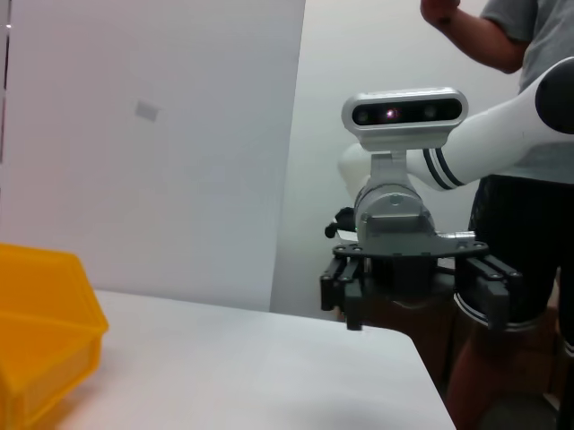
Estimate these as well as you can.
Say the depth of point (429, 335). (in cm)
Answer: The camera is 227.3 cm from point (429, 335).
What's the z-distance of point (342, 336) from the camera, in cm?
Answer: Depth: 69.7 cm.
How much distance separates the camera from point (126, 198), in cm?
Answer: I'd estimate 77.1 cm.
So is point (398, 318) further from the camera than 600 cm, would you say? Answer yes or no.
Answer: no
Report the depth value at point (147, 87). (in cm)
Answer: I'd estimate 74.9 cm.
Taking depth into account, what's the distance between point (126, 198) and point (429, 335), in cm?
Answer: 179.2 cm
